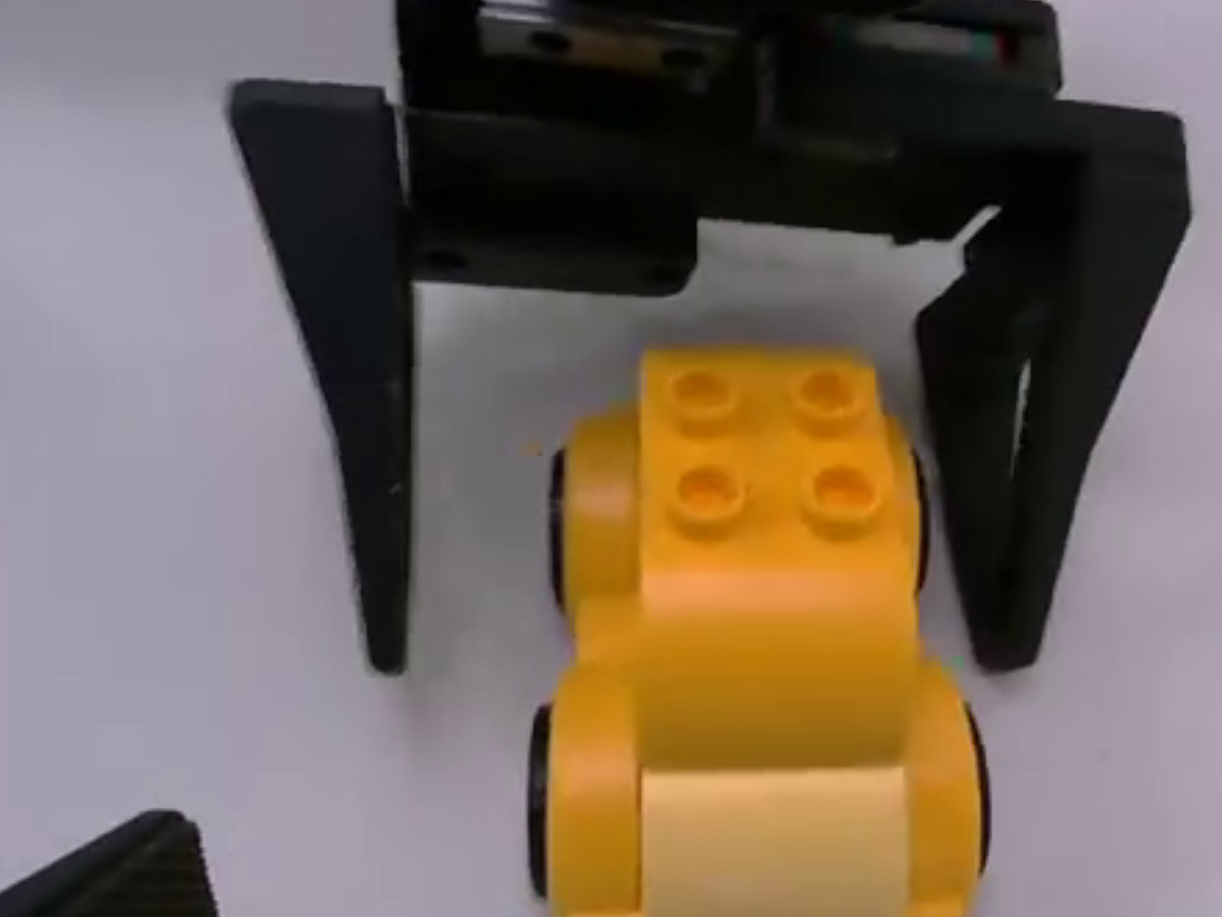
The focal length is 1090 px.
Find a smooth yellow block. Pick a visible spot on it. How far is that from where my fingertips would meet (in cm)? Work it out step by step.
Where the fingertips would meet: at (730, 868), depth ≈ 9.5 cm
Smooth yellow block: at (770, 871), depth ≈ 12.6 cm
Forward = object depth - fingertip depth = 12.6 - 9.5 = 3.1 cm
Right of the fingertips ≈ 0.5 cm
Down from the fingertips ≈ 1.2 cm
Total distance = sqrt(forward^2 + right^2 + down^2) = sqrt(3.1^2 + 0.5^2 + 1.2^2) = 3.4 cm
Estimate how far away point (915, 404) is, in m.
0.22
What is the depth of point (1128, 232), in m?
0.16
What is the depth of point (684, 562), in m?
0.13
